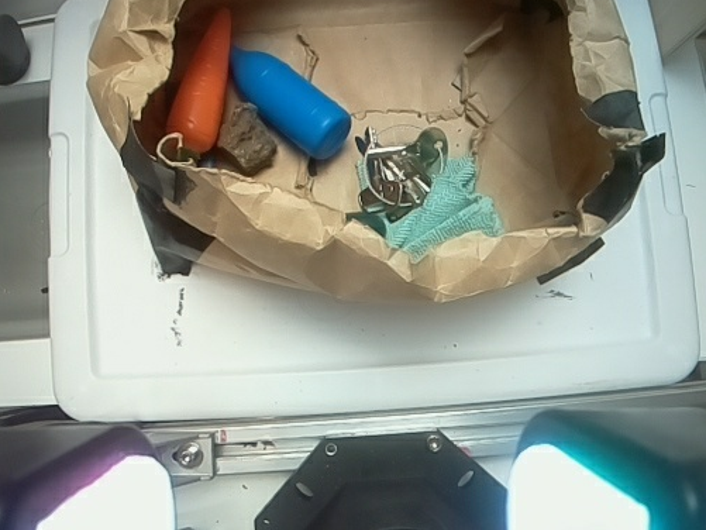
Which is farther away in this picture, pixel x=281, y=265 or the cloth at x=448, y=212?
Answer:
the cloth at x=448, y=212
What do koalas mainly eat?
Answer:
Koalas mainly eat eucalyptus leaves.
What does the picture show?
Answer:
It shows a gripper's view down into an open paper bag holding a carrot, a blue bottle-shaped object, keys, a teal cloth and a rock-like lump.
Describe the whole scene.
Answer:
An open brown paper bag with black tape on its edges sits on a white plastic surface that looks like a bin lid. Inside are an orange carrot, a blue bottle-shaped object, a brown rock-like lump, a bunch of keys and a teal cloth. Two glowing gripper fingertips show at the bottom corners, with a metal rail behind them.
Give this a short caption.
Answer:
Assorted items in a paper bag
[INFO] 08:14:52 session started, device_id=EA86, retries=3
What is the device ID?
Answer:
The device ID is EA86.
